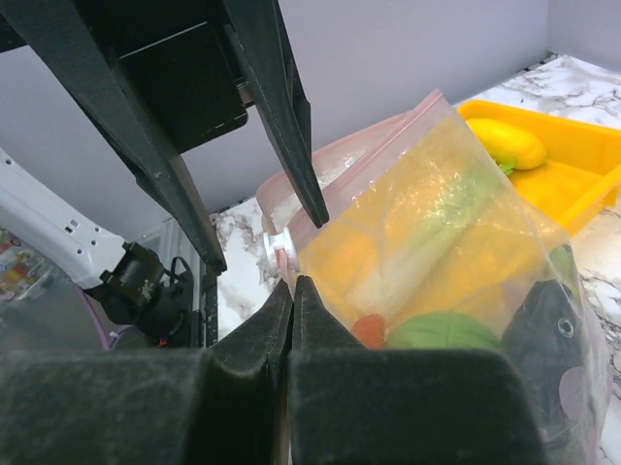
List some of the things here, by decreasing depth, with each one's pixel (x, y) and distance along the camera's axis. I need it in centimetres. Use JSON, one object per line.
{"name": "yellow toy vegetable", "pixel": [511, 147], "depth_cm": 49.1}
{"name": "yellow plastic tray", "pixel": [580, 176], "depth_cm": 47.1}

